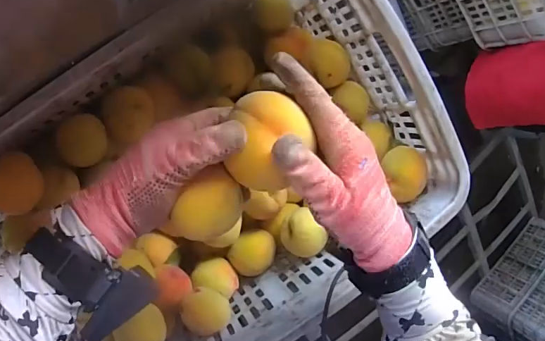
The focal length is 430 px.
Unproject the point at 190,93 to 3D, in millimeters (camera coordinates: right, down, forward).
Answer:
(-102, -97, 533)

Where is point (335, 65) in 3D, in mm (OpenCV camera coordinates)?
(84, -131, 537)

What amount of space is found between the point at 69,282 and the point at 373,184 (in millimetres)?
228

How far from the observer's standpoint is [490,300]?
5.342ft

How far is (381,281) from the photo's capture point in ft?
1.060

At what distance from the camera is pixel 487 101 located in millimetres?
803

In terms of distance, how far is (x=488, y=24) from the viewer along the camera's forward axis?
0.793m

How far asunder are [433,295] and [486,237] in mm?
1650

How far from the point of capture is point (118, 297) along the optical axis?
31.2cm

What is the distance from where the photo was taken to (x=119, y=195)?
290 millimetres

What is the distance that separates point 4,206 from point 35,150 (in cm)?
7.7

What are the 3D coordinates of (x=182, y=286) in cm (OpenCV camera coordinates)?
(-10.7, 14.3, 51.3)

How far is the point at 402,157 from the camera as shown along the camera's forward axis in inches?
20.77

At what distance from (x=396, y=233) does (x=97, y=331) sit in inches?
9.64

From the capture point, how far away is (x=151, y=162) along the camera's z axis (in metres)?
0.292

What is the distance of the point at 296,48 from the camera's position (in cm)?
56.1
